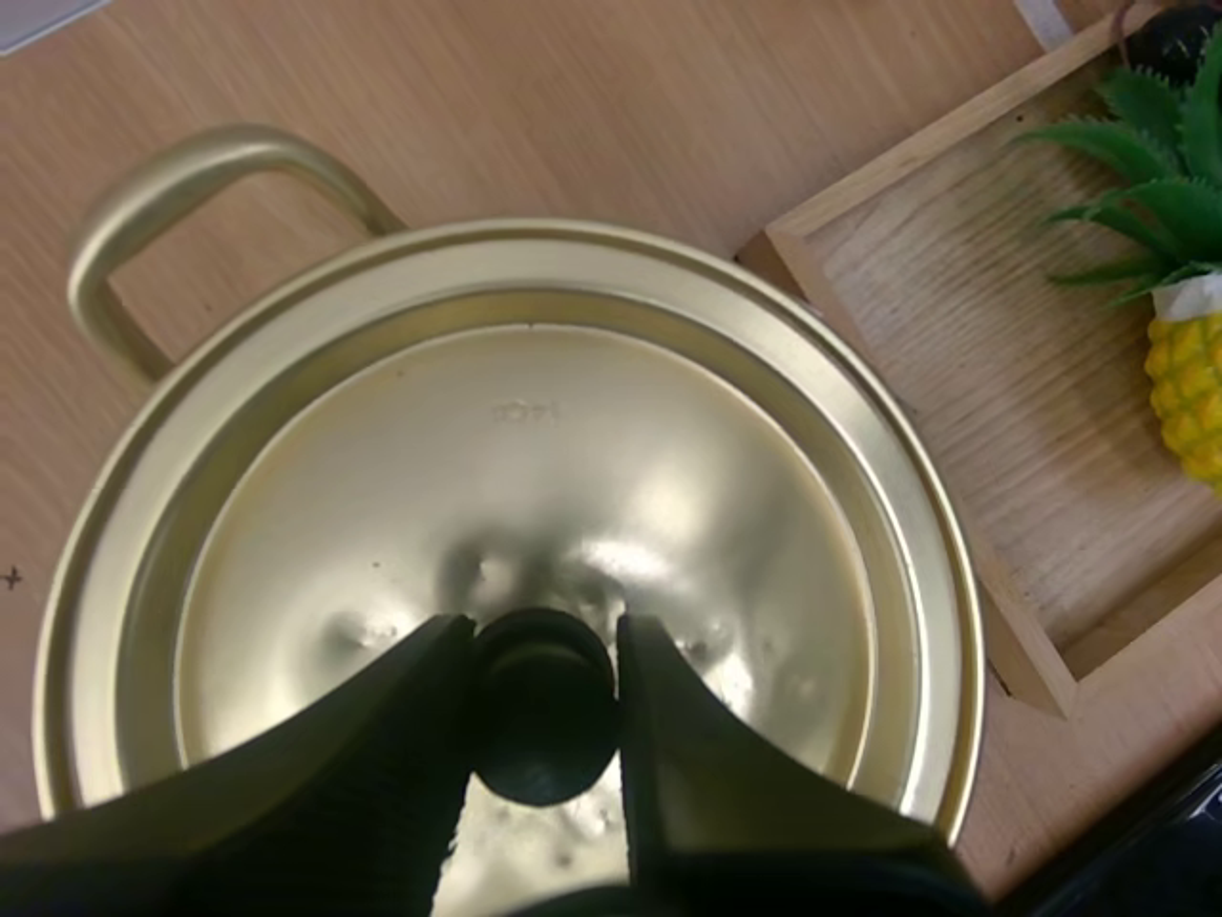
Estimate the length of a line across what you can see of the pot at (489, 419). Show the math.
Real size ≈ 15.6 cm
Edges: (103, 470), (943, 490)
Size in the image = √((943 − 103)² + (490 − 470)²) = 840 px
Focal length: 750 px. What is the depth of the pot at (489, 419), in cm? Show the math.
Distance = focal length × real size / size in the image = 750 × 15.6 / 840 = 13.9 cm
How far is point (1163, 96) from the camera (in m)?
0.19
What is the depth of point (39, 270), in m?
0.20
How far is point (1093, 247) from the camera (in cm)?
22.9
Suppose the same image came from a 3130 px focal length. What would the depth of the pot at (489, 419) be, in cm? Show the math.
Distance = focal length × real size / size in the image = 3130 × 15.6 / 840 = 58.1 cm
